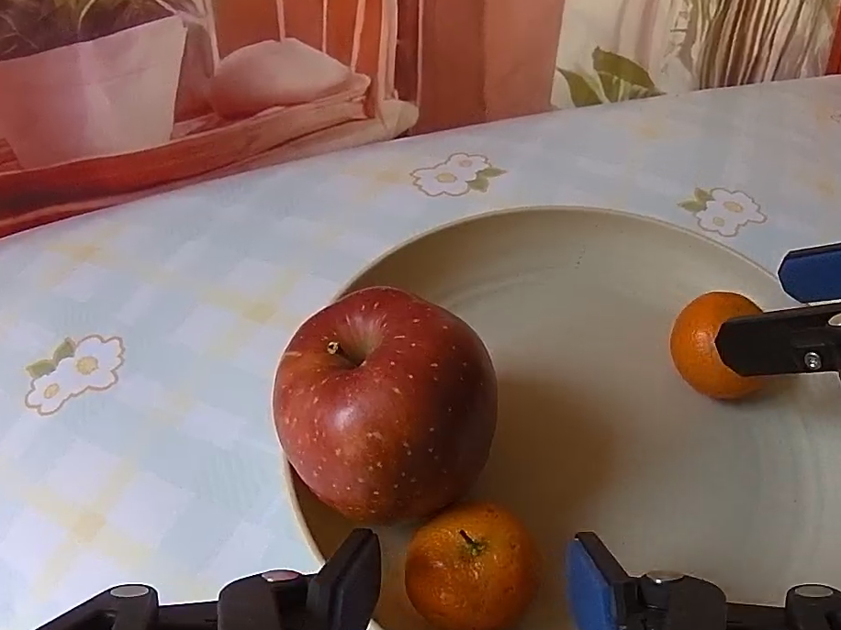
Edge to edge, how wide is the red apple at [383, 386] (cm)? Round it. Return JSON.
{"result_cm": 6}
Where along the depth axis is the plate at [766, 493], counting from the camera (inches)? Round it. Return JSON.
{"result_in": 8}
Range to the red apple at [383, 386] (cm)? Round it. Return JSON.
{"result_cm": 16}
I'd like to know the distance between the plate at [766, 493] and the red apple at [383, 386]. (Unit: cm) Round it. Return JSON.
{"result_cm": 13}
